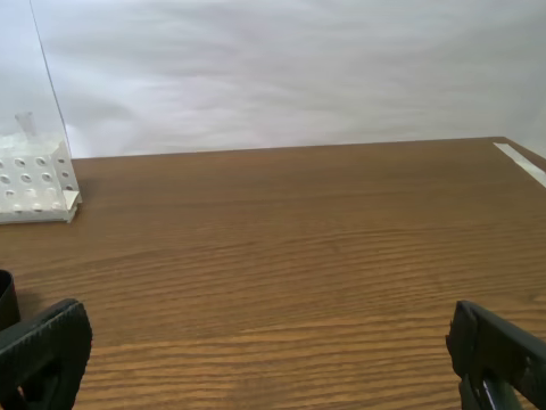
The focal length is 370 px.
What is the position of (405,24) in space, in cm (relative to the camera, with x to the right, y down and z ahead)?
(20.3, -27.6, 57.0)

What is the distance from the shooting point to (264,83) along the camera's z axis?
0.584 m

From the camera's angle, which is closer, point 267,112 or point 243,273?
point 243,273

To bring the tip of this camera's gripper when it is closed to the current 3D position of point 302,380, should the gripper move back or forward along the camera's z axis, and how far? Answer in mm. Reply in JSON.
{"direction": "forward", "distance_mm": 173}

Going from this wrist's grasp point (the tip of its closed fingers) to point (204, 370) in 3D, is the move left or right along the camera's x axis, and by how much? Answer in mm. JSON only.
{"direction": "left", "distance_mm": 51}

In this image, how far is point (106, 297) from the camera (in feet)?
1.108

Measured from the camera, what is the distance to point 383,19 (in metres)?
0.561

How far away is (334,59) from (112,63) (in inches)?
13.09

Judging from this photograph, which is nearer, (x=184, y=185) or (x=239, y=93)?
(x=184, y=185)

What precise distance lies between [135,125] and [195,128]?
0.092 meters

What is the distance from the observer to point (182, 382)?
26.7 cm

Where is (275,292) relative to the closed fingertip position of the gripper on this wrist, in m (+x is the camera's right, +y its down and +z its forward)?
(0.003, 0.051, 0.250)

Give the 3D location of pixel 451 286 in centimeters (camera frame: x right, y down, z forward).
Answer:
(17.2, 7.9, 35.7)

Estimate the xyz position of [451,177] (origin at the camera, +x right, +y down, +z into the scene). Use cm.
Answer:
(26.7, -4.2, 55.8)

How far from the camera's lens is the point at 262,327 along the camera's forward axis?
12.26 inches

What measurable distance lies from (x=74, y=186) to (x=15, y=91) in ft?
0.702

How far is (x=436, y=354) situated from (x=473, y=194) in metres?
0.300

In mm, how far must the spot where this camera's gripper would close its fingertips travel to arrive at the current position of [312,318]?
236

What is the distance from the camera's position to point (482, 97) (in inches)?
25.83

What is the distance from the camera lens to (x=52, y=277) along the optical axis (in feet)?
1.177

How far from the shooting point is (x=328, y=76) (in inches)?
23.34

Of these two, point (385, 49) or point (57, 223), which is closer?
point (57, 223)

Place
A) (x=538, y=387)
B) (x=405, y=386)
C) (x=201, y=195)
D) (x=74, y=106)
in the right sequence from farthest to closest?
1. (x=74, y=106)
2. (x=201, y=195)
3. (x=405, y=386)
4. (x=538, y=387)

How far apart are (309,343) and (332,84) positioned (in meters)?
0.435

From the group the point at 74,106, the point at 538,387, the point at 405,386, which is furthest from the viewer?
the point at 74,106

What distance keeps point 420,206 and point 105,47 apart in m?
0.485

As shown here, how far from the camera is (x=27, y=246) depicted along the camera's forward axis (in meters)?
0.401
